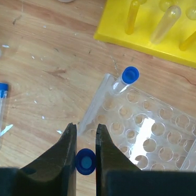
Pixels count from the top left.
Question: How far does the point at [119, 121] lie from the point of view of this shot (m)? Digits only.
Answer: 0.266

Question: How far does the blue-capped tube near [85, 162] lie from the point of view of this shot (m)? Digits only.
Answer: 0.117

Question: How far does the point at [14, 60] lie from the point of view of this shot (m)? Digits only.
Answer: 0.277

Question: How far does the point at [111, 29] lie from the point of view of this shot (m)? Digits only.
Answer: 0.258

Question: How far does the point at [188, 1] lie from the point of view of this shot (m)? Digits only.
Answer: 0.256

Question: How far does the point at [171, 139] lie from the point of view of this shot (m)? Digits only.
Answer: 0.261

